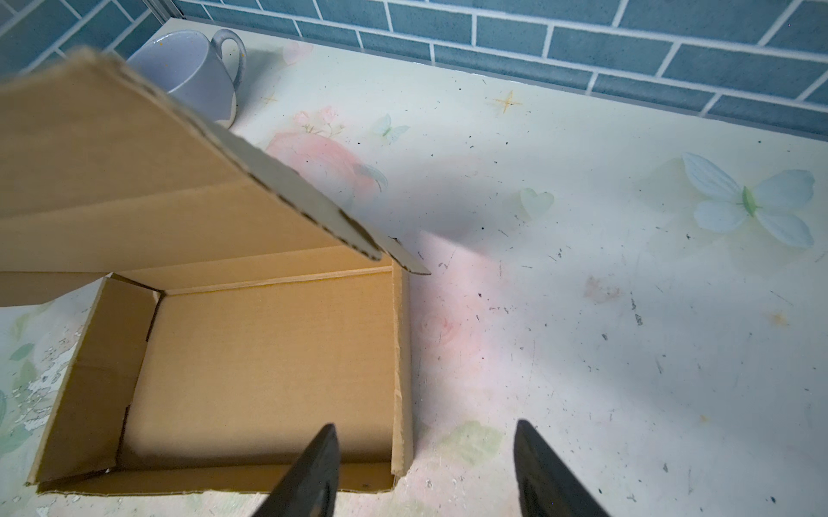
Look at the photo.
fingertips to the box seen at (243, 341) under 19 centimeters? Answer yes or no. no
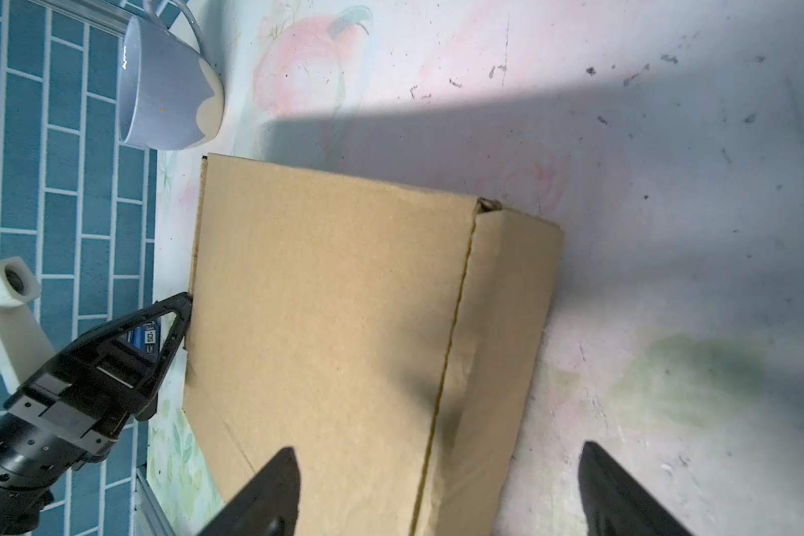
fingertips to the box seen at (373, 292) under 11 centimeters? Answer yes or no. yes
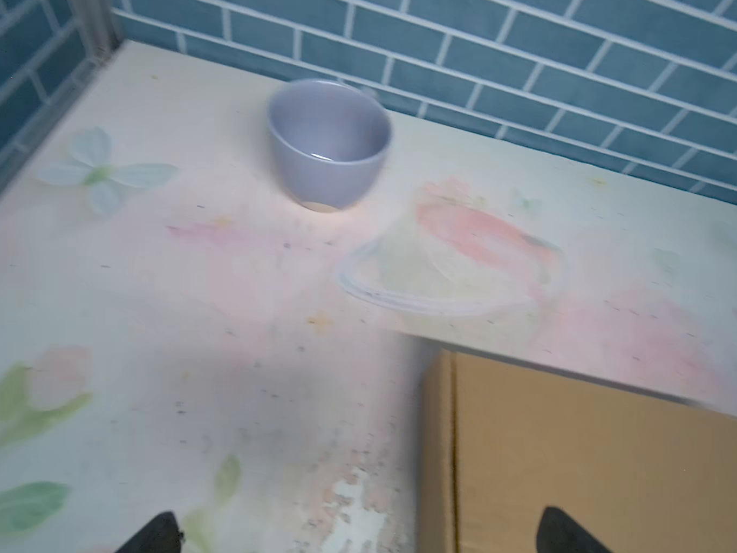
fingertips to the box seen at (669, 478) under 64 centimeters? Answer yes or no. yes
